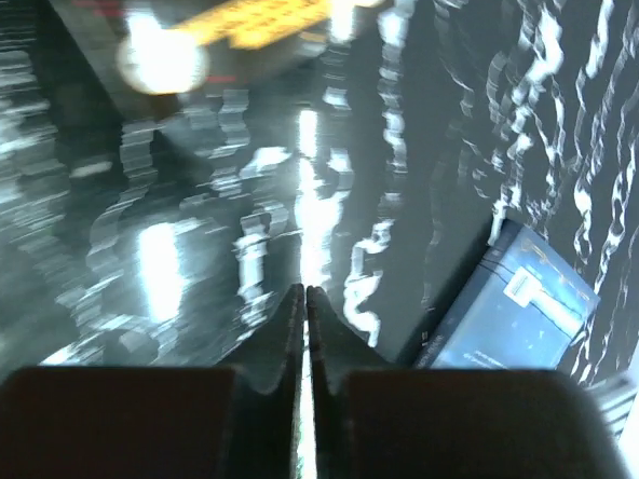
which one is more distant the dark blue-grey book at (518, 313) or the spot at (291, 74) the dark blue-grey book at (518, 313)
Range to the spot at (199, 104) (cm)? approximately 19.0 centimeters
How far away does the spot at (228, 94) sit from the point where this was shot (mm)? approximately 194 millimeters
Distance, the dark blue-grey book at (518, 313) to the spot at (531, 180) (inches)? approximately 4.0 inches
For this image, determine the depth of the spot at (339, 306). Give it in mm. approximately 266 millimeters
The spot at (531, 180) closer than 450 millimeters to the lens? yes
